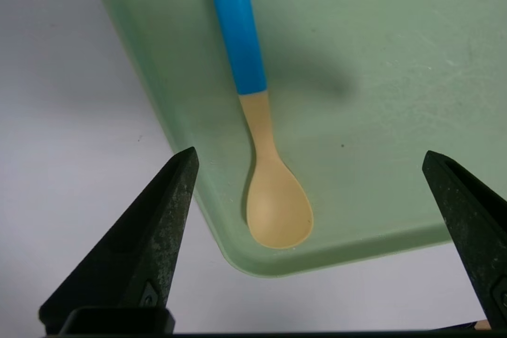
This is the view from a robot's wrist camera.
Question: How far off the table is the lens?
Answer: 159 millimeters

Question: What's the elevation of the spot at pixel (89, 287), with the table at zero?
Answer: 114 millimeters

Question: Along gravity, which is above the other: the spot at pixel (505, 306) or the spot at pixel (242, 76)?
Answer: the spot at pixel (505, 306)

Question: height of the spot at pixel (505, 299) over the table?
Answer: 114 millimeters

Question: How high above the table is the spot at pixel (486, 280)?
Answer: 106 millimeters

